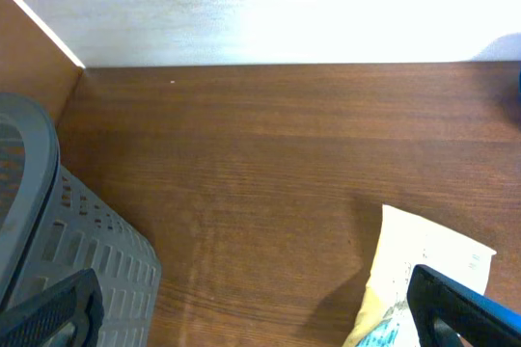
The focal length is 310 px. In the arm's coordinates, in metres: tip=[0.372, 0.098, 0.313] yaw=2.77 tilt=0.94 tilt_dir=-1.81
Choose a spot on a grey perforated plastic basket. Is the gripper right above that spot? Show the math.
Grey perforated plastic basket: at (59, 232)
Where the gripper would land: (300, 321)
Offset right in the image ≈ -0.158 m
Offset up in the image ≈ 0.049 m
Image right, in the arm's axes = (cos(yaw), sin(yaw)) = (cos(2.77), sin(2.77)) = (-0.932, 0.363)
Image up, in the arm's axes = (-sin(yaw), cos(yaw)) = (-0.363, -0.932)
Move = offset right × image right + offset up × image up = -0.158 × (-0.932, 0.363) + 0.049 × (-0.363, -0.932) = (0.129, -0.103) m
Goal = tip + move = (0.372, 0.098) + (0.129, -0.103) = (0.501, -0.005) m
Distance to move = √(0.129² + (-0.103)²) = 0.165 m
Lined up (within 0.02 m)? 0.165 ≥ 0.02, so no
